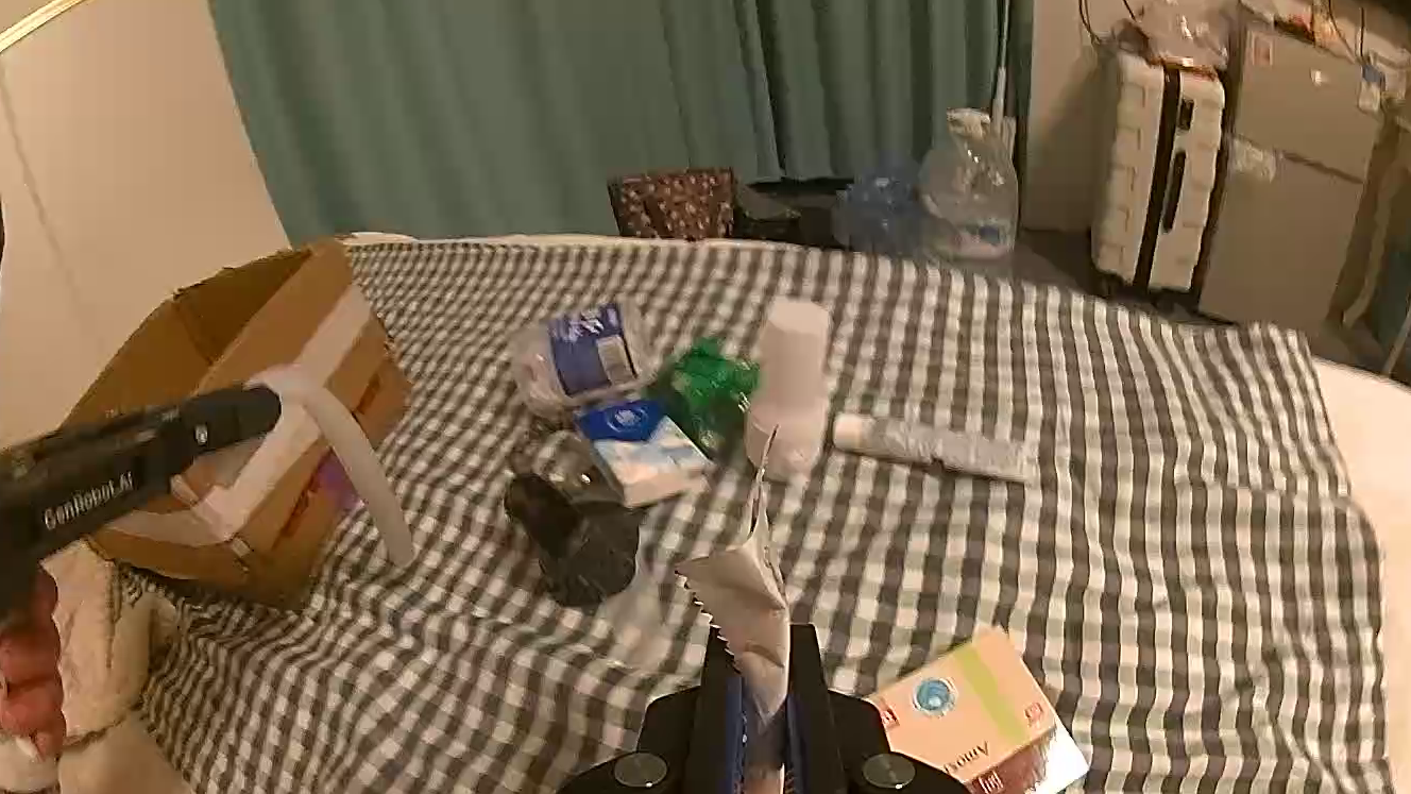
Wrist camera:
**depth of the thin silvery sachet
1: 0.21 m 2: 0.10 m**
2: 0.10 m

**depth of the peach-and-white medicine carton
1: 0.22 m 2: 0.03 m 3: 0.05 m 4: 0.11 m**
1: 0.22 m

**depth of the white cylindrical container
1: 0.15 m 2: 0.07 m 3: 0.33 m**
3: 0.33 m

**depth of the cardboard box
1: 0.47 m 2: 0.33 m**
2: 0.33 m

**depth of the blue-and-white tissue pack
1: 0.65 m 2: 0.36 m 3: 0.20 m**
2: 0.36 m

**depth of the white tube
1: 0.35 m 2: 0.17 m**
1: 0.35 m

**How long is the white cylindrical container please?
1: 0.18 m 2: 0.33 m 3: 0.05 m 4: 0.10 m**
4: 0.10 m

